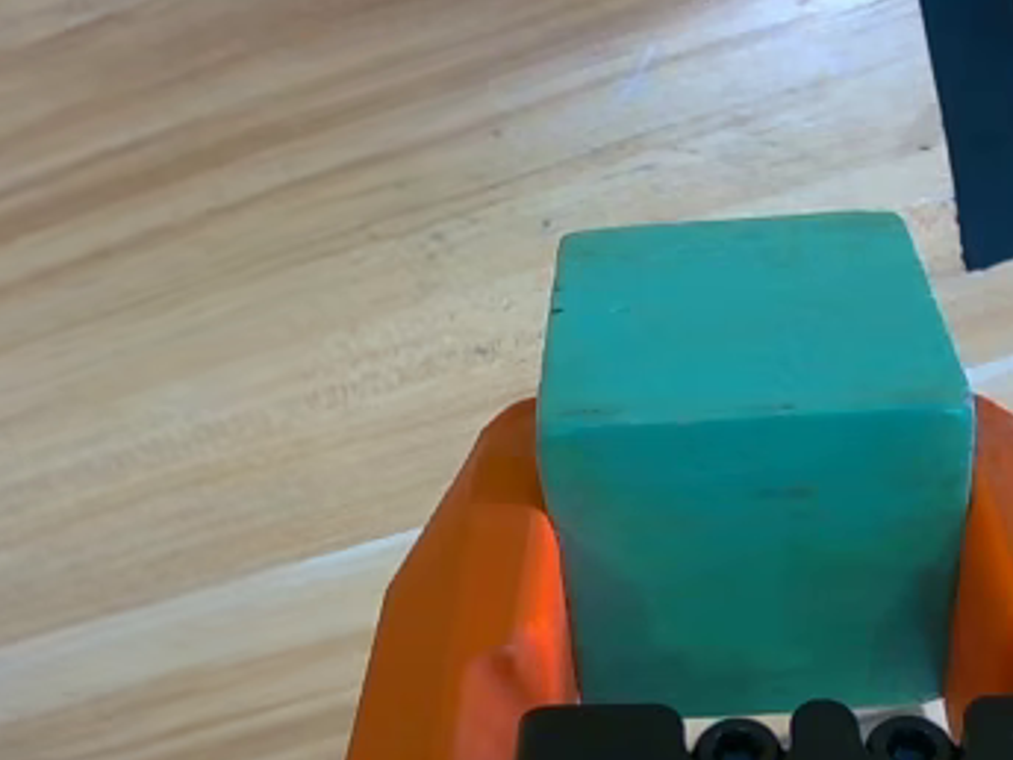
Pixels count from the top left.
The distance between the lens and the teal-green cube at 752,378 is 11.0 cm.
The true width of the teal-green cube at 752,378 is 4.0 cm.
